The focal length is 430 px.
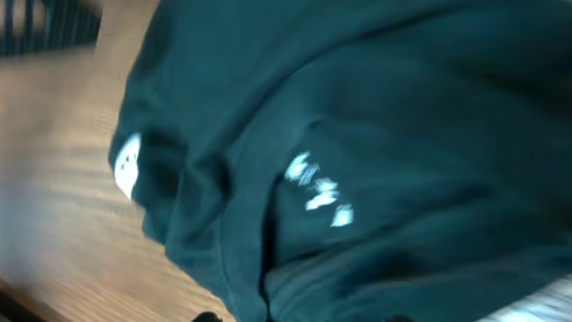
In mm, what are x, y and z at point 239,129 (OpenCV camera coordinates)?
(-19, -12, 174)

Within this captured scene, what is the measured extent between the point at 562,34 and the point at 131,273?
11.36 inches

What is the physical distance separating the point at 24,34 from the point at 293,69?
0.289 ft

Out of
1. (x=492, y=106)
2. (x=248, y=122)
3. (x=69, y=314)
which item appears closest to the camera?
(x=492, y=106)

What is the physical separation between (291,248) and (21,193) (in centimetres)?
29.2

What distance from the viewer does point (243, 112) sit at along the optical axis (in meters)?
0.17

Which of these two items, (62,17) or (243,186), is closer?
(62,17)

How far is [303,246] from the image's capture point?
16.5 centimetres

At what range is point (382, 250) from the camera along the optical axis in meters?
0.15

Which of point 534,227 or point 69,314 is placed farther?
point 69,314

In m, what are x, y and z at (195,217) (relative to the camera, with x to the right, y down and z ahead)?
(-0.038, 0.024, 0.183)

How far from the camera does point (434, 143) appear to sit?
138 millimetres

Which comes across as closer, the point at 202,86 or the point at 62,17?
the point at 62,17

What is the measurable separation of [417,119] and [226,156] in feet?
0.26

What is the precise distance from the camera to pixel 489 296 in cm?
15.1

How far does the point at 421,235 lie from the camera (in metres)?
0.15

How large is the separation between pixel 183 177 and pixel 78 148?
14.7 centimetres

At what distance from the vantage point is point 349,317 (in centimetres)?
16.5

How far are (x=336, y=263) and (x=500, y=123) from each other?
0.07 meters

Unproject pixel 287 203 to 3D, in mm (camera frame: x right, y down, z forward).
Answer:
(1, 16, 162)

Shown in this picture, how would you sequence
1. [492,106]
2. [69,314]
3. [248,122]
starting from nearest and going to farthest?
1. [492,106]
2. [248,122]
3. [69,314]

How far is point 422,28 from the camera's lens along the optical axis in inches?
5.65

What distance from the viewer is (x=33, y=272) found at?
0.39 meters
